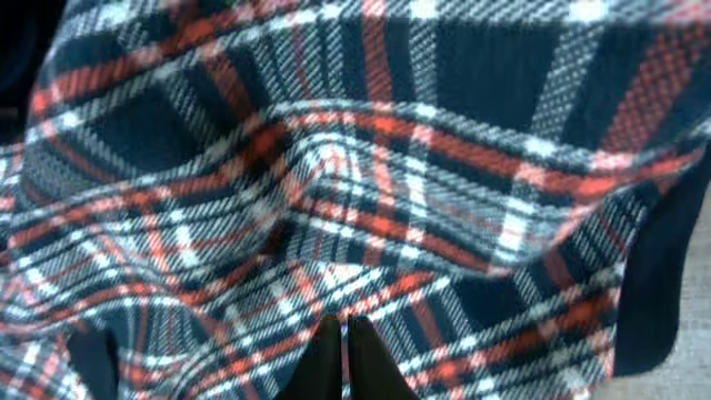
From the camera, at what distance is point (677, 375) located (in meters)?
0.129

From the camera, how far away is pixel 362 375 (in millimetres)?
62

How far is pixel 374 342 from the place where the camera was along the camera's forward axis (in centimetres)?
7.4

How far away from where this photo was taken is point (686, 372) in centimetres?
12.8

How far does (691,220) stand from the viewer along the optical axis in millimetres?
115

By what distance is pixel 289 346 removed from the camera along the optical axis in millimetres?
150

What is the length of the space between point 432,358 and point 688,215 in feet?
0.320

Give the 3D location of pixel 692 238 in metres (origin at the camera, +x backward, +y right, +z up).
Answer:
(-0.120, 0.115, -0.013)

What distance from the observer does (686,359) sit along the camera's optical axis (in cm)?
12.7

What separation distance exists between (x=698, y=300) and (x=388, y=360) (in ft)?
0.412

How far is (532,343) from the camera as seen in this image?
0.127 m

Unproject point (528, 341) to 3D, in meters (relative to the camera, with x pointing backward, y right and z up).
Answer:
(-0.128, 0.063, -0.051)

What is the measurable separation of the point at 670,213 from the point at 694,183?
1.1 cm

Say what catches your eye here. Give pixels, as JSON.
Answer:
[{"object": "wrinkled plaid", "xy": [367, 167]}]
